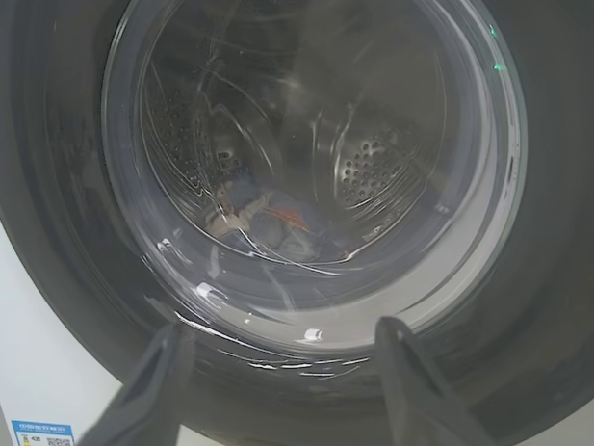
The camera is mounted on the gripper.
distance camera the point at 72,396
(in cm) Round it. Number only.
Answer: 48
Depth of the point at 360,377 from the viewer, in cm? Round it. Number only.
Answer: 41
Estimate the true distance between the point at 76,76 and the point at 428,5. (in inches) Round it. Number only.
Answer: 11
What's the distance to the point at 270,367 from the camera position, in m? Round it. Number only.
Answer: 0.41
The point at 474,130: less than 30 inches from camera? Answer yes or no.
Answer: yes
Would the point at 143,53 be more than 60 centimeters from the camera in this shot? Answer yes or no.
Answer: no
